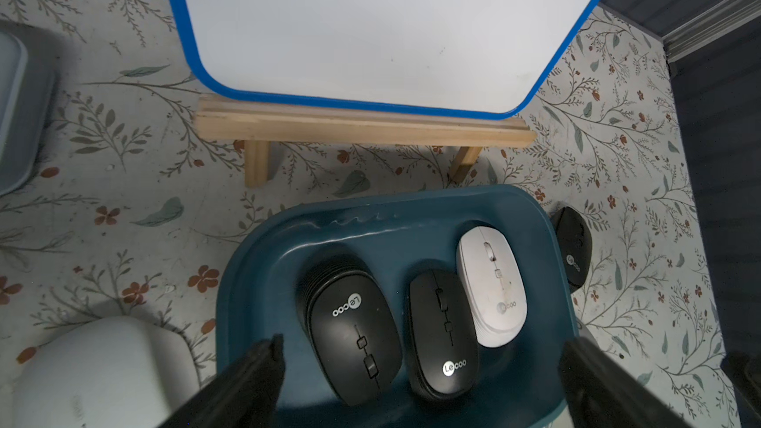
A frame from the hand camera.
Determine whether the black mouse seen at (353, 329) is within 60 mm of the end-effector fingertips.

no

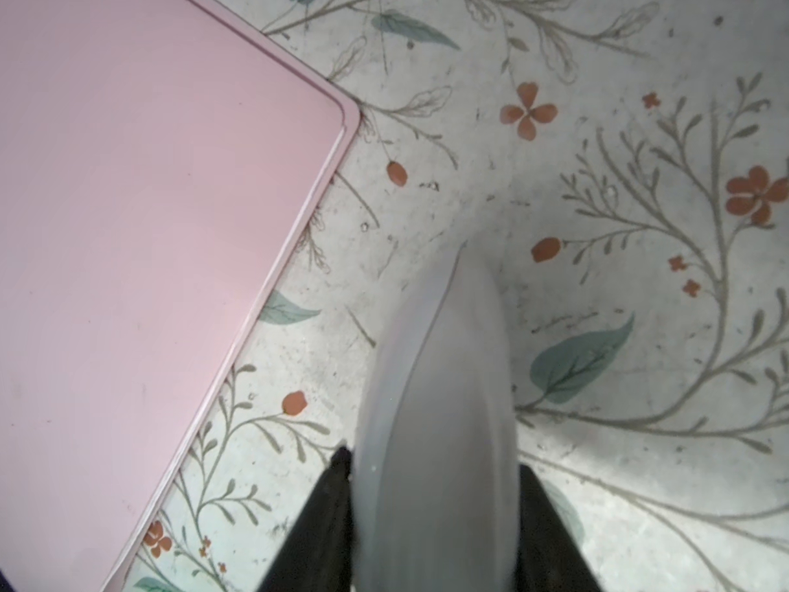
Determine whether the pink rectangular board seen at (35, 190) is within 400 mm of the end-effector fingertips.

yes

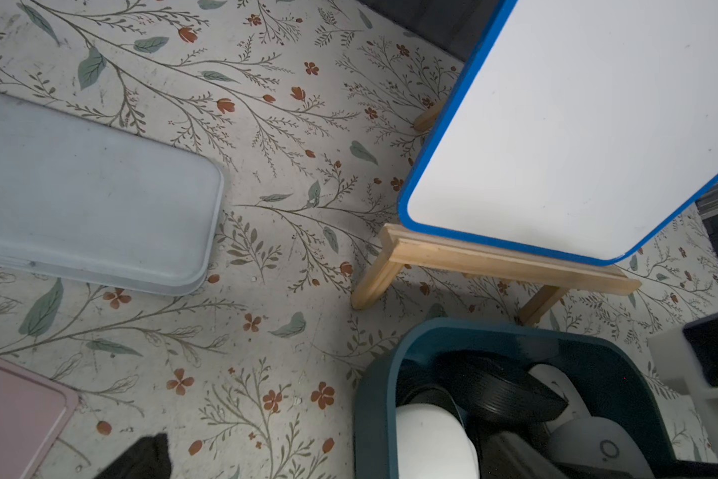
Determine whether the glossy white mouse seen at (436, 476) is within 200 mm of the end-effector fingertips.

yes

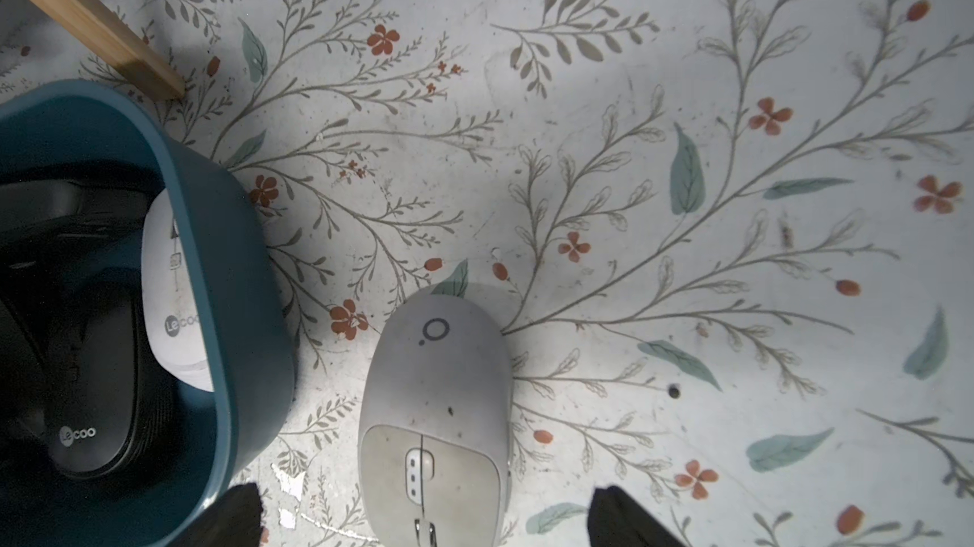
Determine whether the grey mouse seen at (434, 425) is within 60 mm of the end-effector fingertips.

yes

